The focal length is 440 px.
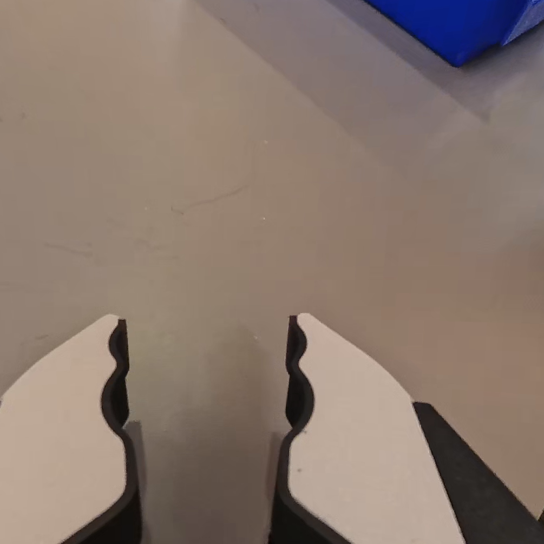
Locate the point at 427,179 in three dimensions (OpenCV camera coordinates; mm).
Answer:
(85, -48, 281)

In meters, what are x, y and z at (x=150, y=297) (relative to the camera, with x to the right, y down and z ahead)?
(-0.058, 0.014, 0.197)

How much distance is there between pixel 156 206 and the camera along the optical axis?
0.743 ft

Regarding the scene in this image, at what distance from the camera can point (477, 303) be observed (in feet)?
0.782

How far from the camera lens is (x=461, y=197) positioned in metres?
0.279

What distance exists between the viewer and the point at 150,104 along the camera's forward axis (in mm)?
266

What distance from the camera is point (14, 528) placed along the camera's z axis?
0.055 m

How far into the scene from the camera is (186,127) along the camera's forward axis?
0.262 metres

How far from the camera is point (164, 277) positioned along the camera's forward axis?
0.671 ft

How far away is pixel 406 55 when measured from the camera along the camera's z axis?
0.345m

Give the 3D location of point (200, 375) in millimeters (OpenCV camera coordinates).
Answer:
(-32, 46, 181)

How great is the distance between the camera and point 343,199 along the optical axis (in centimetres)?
25.8
